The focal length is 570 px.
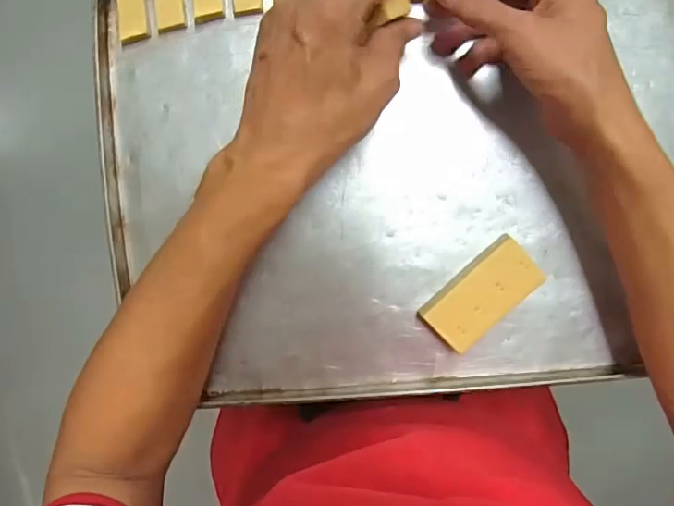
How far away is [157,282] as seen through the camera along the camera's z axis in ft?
1.011

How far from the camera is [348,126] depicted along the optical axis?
0.290 meters

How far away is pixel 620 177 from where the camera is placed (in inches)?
11.20

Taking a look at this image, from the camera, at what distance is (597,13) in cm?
27.9

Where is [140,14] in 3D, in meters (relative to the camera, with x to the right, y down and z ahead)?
(-0.135, -0.172, 0.359)

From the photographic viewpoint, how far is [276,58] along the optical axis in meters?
0.280

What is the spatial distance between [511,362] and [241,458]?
0.268 meters

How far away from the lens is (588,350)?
0.384 m

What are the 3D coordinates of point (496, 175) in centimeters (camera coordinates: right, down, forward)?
(10.7, -5.5, 37.5)

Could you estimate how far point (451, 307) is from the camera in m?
0.366

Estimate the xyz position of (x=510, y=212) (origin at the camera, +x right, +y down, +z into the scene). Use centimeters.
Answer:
(11.8, -3.0, 38.0)

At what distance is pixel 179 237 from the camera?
309 millimetres

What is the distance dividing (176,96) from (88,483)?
257 millimetres

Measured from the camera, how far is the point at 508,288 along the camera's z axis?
0.363 m
